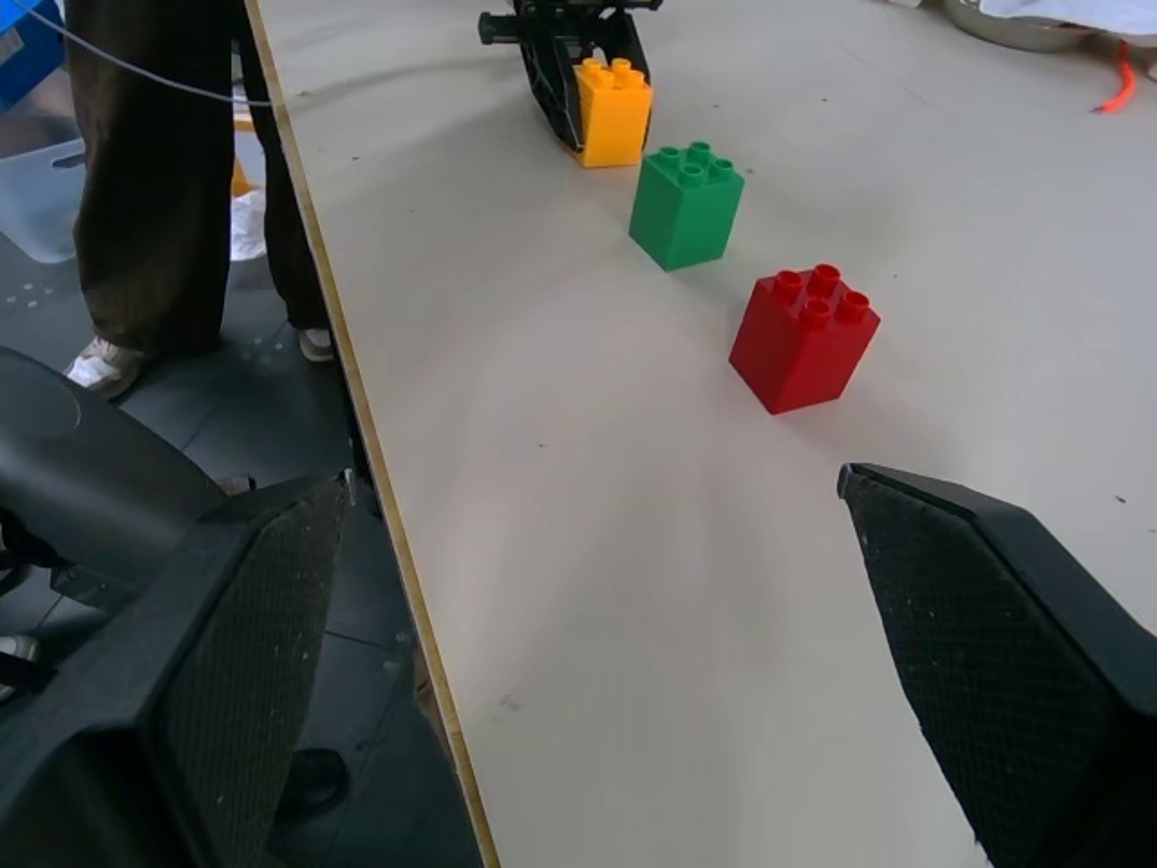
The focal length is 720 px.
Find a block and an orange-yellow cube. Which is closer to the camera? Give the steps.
Block: at (808, 326), depth ≈ 22.5 cm
Orange-yellow cube: at (611, 91), depth ≈ 32.6 cm
Comparison: 22.5 < 32.6
Closer to the camera: block
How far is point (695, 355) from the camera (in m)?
0.264
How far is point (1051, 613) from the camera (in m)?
0.063
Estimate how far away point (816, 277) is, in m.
0.239
